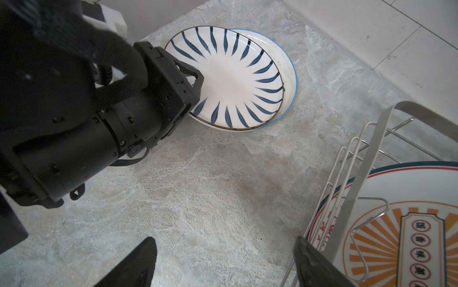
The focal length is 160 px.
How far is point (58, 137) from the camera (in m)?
0.101
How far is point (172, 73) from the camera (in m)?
0.151
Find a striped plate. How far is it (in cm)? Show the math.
Pixel: (230, 74)
Endpoints: (209, 26), (249, 130)
Span in the image = sqrt((249 - 209)**2 + (130 - 26)**2) = 111 px
True span ~ 20.3 cm
Distance from the camera = focal length * true span / span in the image = 160 * 20.3 / 111 = 29.3 cm
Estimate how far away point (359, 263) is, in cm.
16.4
